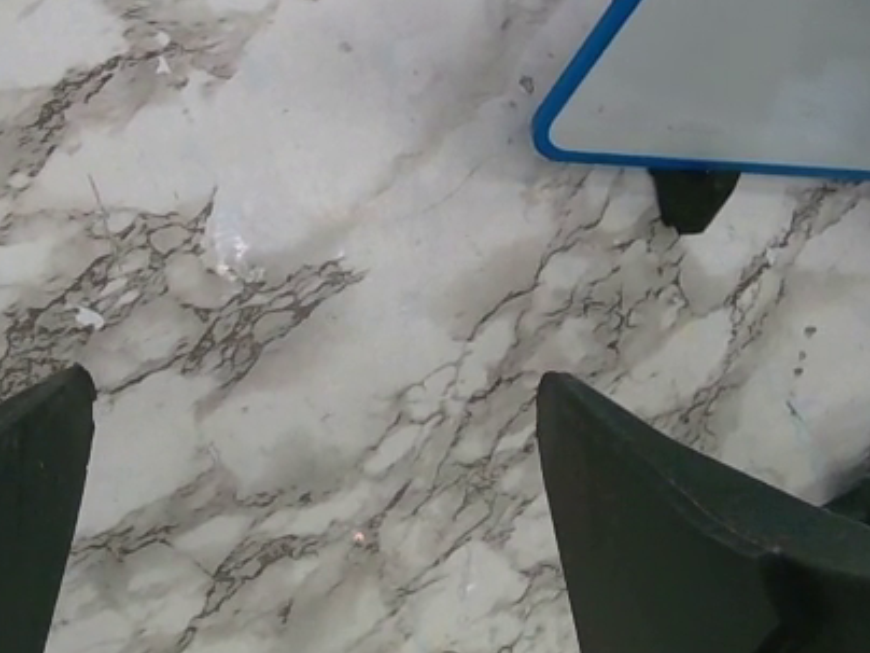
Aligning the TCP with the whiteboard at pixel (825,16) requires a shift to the right.
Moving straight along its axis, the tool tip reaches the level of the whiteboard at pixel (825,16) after 15.2 cm.
